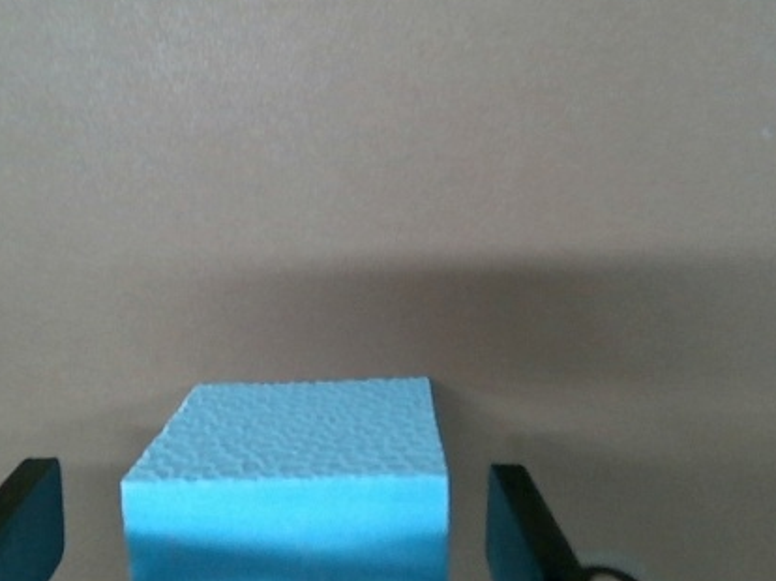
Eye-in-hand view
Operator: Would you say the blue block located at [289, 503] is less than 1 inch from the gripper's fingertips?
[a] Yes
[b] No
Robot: [b] No
